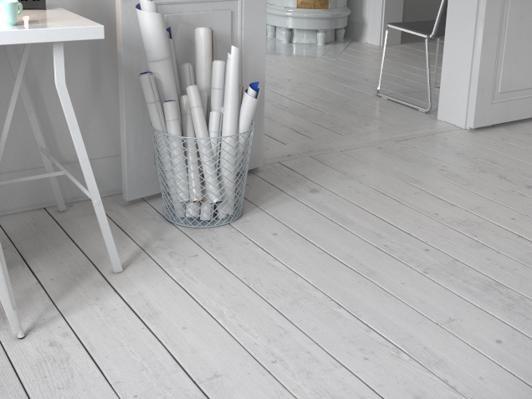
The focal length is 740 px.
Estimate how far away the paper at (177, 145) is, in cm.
263.9
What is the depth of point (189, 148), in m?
2.665
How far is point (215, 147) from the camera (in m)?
2.697
